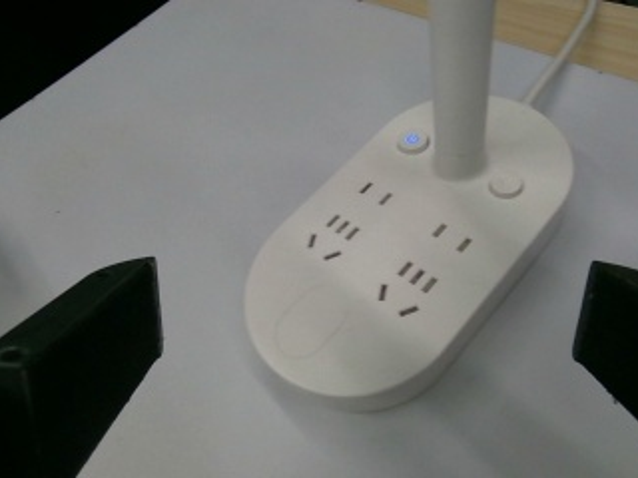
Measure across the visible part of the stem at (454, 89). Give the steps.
Actual size ≈ 2.0 cm
Endpoints: (433, 89), (487, 89)
Size in the image = 487 − 433 = 54 px
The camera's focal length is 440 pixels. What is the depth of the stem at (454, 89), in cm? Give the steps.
Distance = focal length × actual size ÷ size in the image = 440 × 2.0 ÷ 54 = 16.3 cm
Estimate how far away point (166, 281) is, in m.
0.257
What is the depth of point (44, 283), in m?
0.284
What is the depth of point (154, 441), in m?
0.207
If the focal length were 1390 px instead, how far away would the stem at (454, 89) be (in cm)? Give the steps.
Distance = focal length × actual size ÷ size in the image = 1390 × 2.0 ÷ 54 = 51.5 cm
